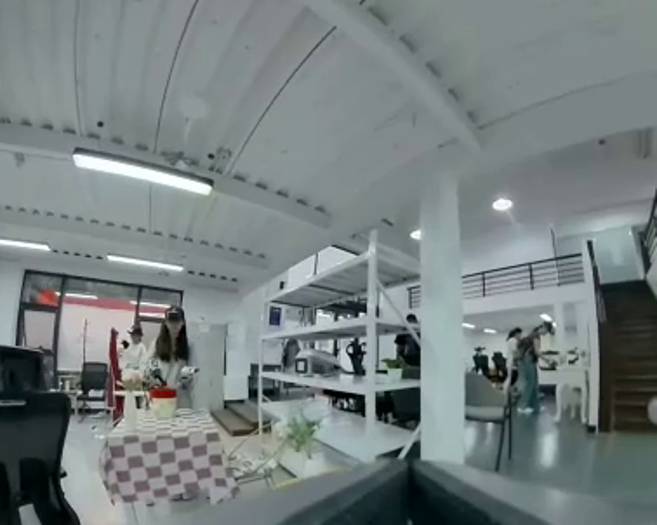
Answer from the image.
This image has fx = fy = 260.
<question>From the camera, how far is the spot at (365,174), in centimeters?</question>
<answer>Approximately 257.8 cm</answer>
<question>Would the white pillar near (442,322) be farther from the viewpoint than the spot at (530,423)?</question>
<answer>No</answer>
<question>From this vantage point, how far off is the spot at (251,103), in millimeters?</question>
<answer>Approximately 1906 mm</answer>
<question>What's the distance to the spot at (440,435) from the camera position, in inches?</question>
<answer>Approximately 52.8 in</answer>
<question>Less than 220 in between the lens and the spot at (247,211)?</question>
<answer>Yes</answer>
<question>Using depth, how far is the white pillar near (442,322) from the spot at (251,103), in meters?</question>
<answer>Approximately 2.067 m</answer>
